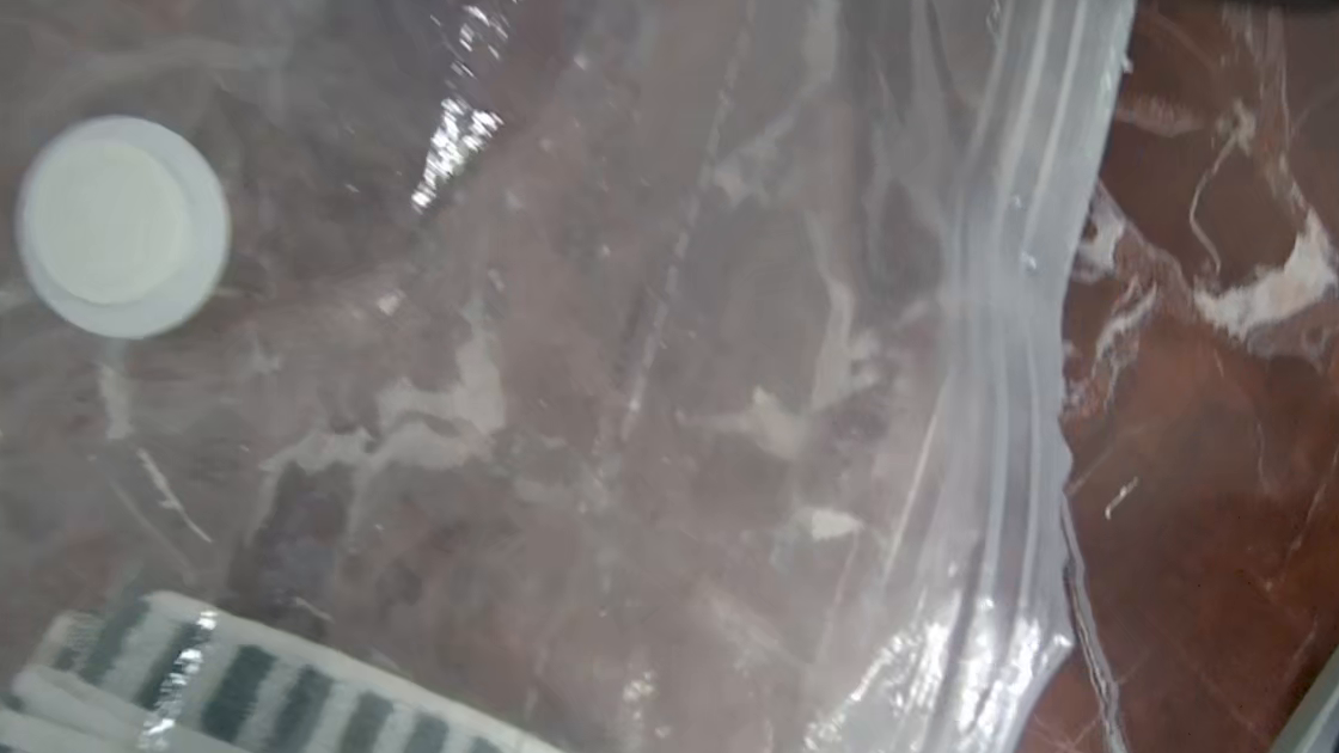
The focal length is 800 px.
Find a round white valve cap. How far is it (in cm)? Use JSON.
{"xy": [122, 227], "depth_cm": 23.7}
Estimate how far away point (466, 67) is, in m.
0.260
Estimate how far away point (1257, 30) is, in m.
0.306
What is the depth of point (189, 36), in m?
0.249
